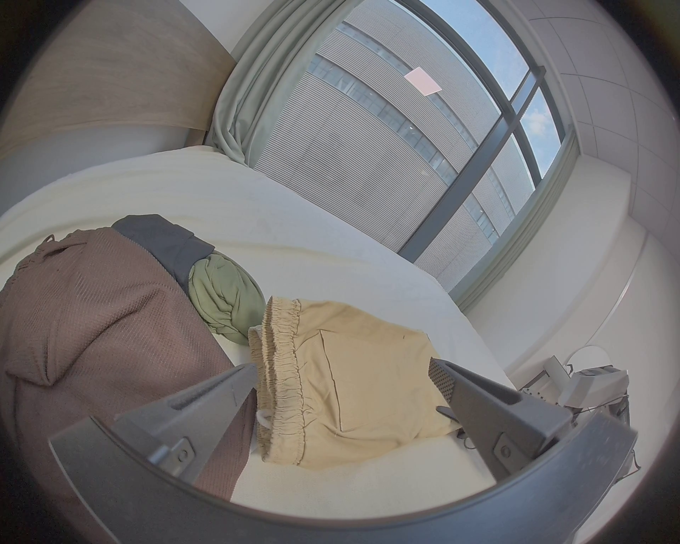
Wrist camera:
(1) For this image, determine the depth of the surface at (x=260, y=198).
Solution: 22.4in
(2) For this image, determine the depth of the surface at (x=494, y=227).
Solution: 56.8in
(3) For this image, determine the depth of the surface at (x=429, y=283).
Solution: 46.8in
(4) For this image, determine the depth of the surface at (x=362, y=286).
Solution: 20.1in
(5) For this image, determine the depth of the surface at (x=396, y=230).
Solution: 55.2in
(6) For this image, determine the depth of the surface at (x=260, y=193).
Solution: 24.3in
